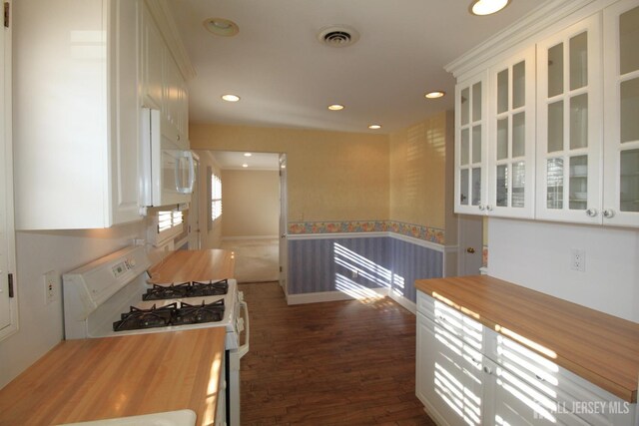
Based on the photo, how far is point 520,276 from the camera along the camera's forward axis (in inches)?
82.5

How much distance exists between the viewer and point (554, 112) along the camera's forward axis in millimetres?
1602

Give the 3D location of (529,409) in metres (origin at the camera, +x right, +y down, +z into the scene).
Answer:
(0.89, 0.84, 1.33)

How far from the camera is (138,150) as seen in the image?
1.26m

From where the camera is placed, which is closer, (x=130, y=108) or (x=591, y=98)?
(x=130, y=108)

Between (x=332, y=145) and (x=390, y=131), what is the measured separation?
2.77 ft

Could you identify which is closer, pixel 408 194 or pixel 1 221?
pixel 1 221

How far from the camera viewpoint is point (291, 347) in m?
3.11

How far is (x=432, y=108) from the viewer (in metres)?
3.35

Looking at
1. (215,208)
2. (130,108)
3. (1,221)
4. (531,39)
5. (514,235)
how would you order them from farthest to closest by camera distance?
1. (215,208)
2. (514,235)
3. (531,39)
4. (130,108)
5. (1,221)

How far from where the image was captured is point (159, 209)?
2.09m

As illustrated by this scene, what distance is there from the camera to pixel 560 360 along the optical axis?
1.19 m

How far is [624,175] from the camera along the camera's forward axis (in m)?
1.32

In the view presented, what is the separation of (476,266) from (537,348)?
2539 mm

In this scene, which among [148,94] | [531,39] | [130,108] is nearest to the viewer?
[130,108]

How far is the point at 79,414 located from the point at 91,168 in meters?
0.72

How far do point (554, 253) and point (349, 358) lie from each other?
1.87 m

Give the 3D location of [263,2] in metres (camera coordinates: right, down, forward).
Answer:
(-0.28, -1.04, 1.56)

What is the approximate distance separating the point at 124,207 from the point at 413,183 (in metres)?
3.58

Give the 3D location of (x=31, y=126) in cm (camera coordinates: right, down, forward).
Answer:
(-87, -26, 95)

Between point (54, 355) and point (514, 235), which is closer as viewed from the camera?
point (54, 355)

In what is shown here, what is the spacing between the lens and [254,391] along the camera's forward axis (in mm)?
2398

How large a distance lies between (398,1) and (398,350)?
282 centimetres
